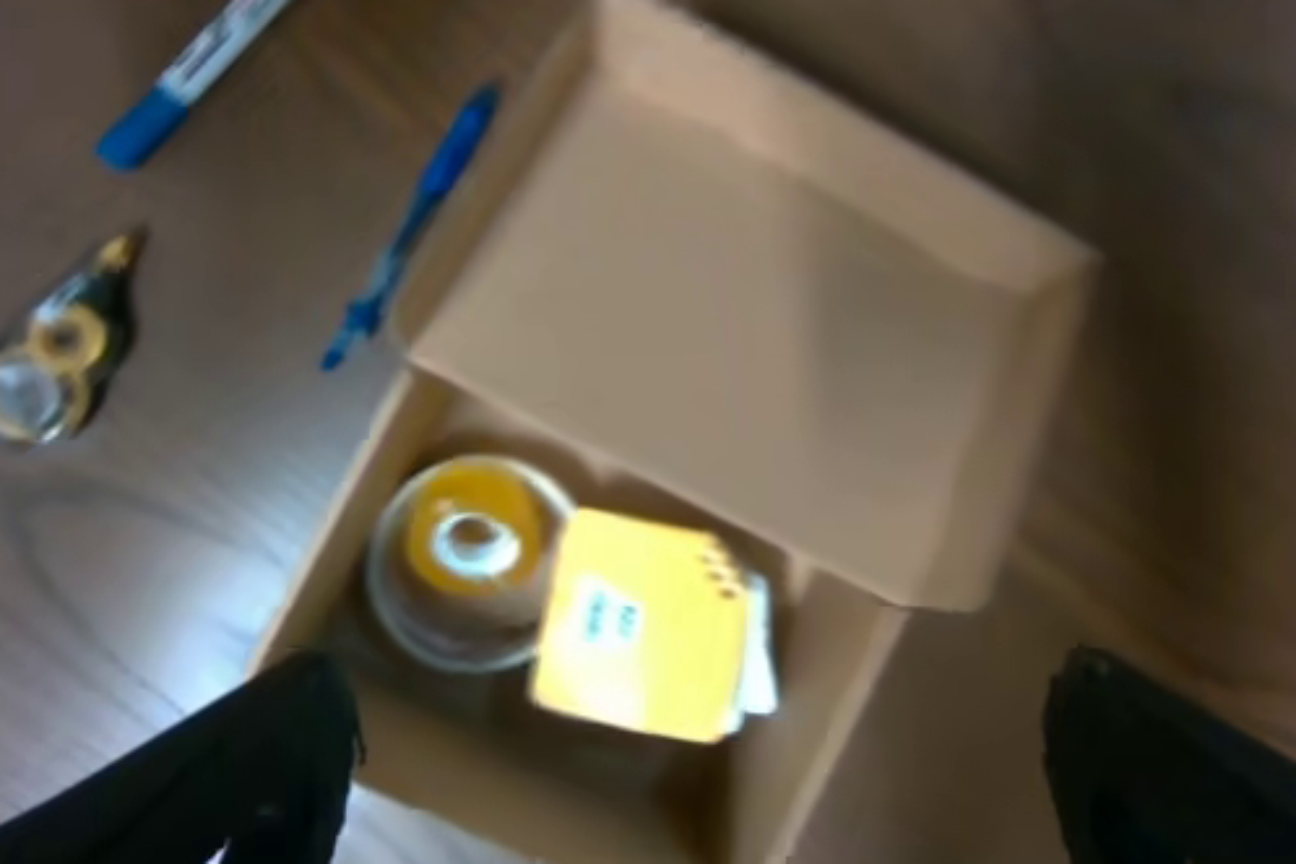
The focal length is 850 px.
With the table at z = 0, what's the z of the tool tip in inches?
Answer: Roughly 11.4 inches.
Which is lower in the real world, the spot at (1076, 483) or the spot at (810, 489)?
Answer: The spot at (1076, 483).
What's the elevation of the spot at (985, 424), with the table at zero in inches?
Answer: Roughly 3.6 inches.
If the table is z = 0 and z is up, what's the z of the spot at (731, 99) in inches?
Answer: Roughly 3.9 inches.
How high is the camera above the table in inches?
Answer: Roughly 15.1 inches.
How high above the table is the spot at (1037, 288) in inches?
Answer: Roughly 3.5 inches.
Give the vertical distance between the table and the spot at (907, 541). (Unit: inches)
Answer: Roughly 3.9 inches.
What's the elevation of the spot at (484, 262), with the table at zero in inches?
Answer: Roughly 4.0 inches.
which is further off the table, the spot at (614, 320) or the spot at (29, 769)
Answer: The spot at (614, 320).
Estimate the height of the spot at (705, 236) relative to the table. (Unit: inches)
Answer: Roughly 3.6 inches.
